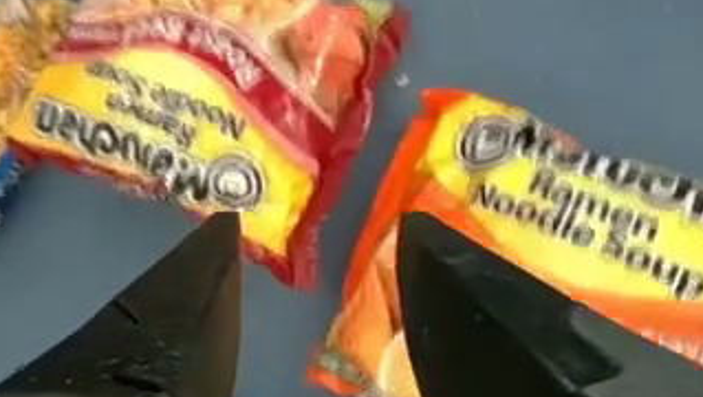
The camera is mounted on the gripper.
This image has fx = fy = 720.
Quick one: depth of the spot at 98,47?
Estimated at 10.5 in.

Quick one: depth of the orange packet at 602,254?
Estimated at 8.7 in.

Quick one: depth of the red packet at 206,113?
Estimated at 10.1 in.

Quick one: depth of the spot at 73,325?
Estimated at 12.0 in.

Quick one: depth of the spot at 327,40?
Estimated at 10.3 in.

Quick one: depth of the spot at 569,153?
Estimated at 9.4 in.

